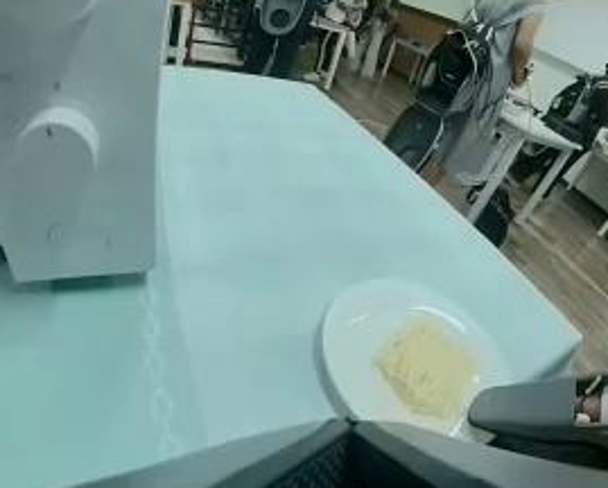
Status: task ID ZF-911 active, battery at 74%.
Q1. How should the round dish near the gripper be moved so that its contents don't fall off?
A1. Keep it level and move slowly.

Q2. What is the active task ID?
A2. The active task ID is ZF-911.

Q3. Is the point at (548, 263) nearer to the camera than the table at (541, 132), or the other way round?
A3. the table at (541, 132)

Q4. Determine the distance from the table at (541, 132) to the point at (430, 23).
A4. roughly 14.3 feet

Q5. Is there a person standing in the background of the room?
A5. Yes, a person is standing in the background.

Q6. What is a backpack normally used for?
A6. Carrying personal belongings.

